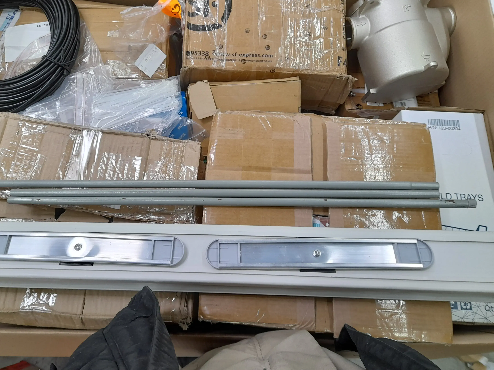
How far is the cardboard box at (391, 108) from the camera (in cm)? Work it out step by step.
Edge pixels: (339, 106), (439, 105)
Actual span ≈ 25.2 cm
Span in the image = √((439 - 339)² + (106 - 105)²) = 100 px
Focal length ≈ 410 px
Distance from the camera = focal length · actual span / span in the image = 410 · 25.2 / 100 = 103.3 cm
